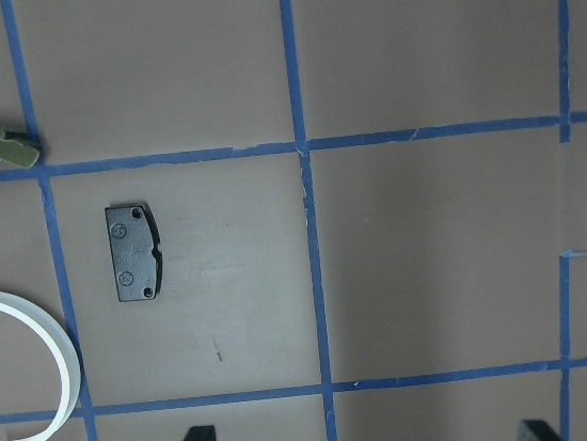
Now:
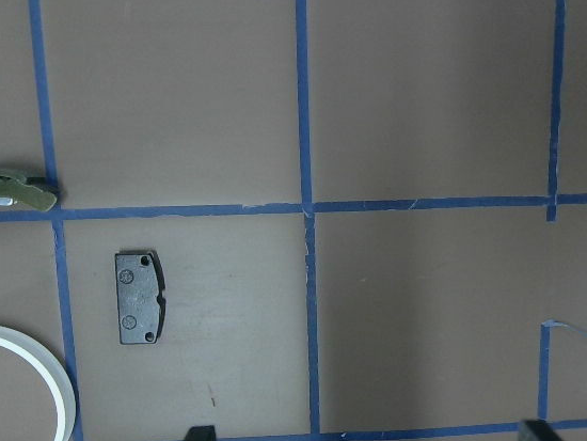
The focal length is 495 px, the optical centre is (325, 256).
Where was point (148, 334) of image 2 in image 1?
[147, 290]
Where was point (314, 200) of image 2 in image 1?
[308, 137]
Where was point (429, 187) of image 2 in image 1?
[430, 114]
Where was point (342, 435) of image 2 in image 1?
[354, 384]
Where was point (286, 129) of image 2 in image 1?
[273, 62]
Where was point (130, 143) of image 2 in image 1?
[110, 89]
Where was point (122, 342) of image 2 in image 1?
[120, 299]
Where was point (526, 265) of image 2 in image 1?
[540, 192]
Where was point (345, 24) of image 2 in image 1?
out of view
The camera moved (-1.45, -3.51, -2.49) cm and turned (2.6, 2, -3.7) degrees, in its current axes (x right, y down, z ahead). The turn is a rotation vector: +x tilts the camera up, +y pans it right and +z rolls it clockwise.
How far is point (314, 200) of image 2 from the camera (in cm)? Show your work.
Match in image 1: (308, 137)
Lens distortion: small
Corrected for the turn = (308, 137) rotated by (-2.6, -2, 3.7) degrees = (298, 159)
Disparity in y = 159 - 200 = -41 px
Pixels from centre = 159 - 256 = -97 px
Depth = (focal length * move down - pixels from centre * move ahead) / disparity = (495 * (-3.51) - (-97) * (-2.49)) / (-41) = (-1737.45 - 241.53) / (-41) = -1978.98 / (-41) = 48.3 cm
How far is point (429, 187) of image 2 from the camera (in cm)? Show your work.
Match in image 1: (430, 114)
Lens distortion: small
Corrected for the turn = (430, 114) rotated by (-2.6, -2, 3.7) degrees = (419, 145)
Disparity in y = 145 - 187 = -42 px
Pixels from centre = 145 - 256 = -111 px
Depth = (focal length * move down - pixels from centre * move ahead) / disparity = (495 * (-3.51) - (-111) * (-2.49)) / (-42) = (-1737.45 - 276.39) / (-42) = -2013.84 / (-42) = 47.9 cm
